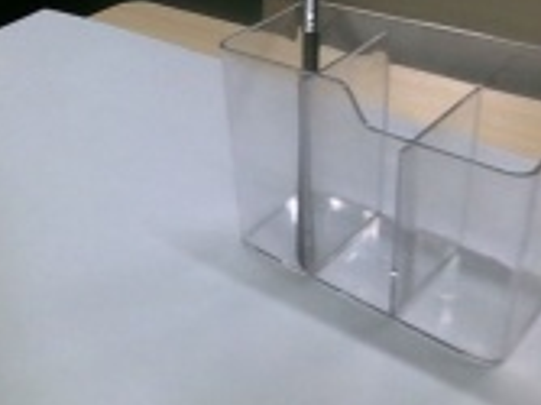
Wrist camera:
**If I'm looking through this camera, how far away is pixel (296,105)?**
26.4 centimetres

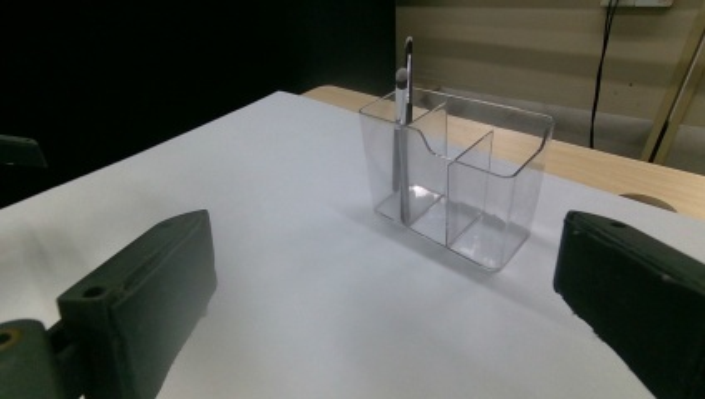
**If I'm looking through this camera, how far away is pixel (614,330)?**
7.4 centimetres

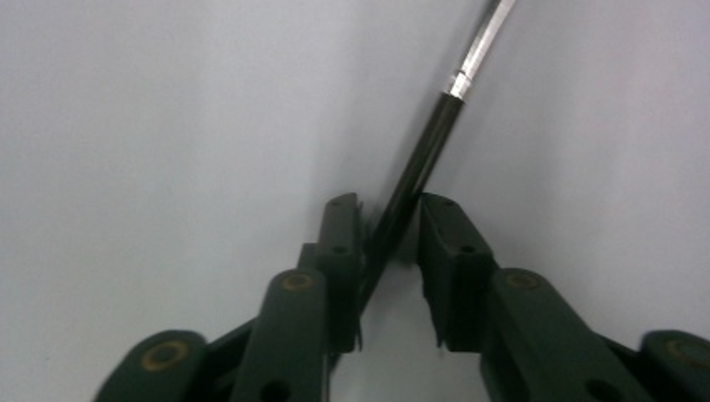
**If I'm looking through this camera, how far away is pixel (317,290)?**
6.8 centimetres

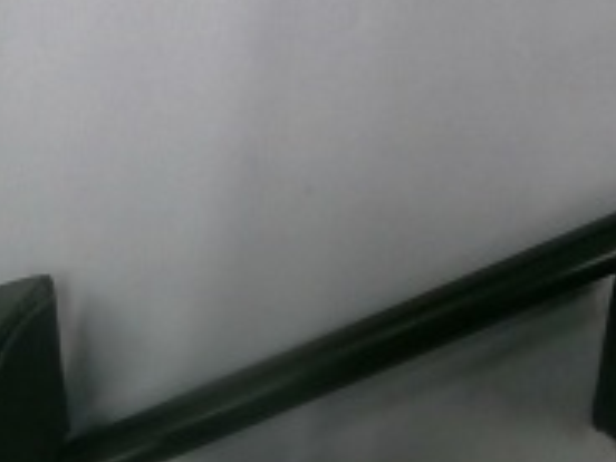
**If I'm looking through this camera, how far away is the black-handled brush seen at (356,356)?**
9.7 centimetres

